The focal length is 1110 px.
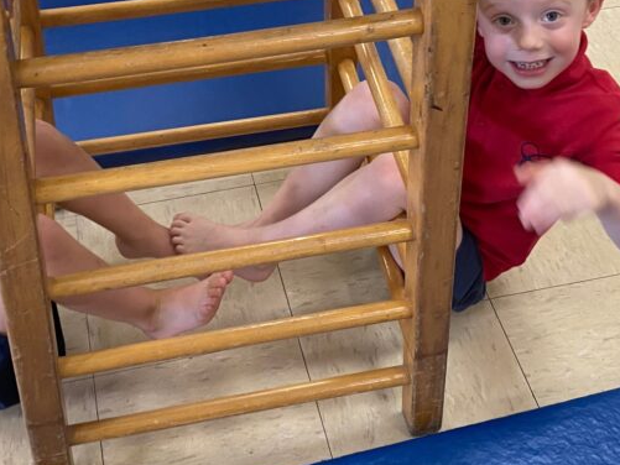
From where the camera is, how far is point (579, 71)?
127 centimetres

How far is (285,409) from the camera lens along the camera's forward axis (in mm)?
1445

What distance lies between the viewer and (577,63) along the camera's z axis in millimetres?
1266

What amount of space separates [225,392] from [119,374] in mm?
145

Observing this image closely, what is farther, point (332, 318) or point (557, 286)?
point (557, 286)

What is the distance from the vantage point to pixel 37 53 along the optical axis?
57.7 inches

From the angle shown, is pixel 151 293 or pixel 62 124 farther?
pixel 62 124

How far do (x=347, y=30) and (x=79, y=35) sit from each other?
97cm

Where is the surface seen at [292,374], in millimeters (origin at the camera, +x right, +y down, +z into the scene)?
(-23, 184, 1478)

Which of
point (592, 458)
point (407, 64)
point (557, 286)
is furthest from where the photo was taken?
point (557, 286)

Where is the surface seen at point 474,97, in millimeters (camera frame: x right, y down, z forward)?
(195, -161, 1317)

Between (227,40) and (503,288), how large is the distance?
2.41 feet

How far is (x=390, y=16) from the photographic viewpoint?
1.01 metres

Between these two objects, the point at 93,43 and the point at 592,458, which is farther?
the point at 93,43

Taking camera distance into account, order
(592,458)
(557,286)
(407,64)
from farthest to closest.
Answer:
1. (557,286)
2. (592,458)
3. (407,64)

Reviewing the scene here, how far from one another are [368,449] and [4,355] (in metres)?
0.45

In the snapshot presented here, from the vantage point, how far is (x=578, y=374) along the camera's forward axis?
58.4 inches

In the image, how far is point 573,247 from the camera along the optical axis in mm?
1642

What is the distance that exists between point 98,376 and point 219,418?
0.19 meters

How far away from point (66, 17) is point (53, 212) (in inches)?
10.4

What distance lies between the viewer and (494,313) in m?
1.56

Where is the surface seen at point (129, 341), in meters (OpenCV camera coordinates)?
(-0.24, 0.15, 1.51)

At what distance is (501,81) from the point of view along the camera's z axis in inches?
50.9
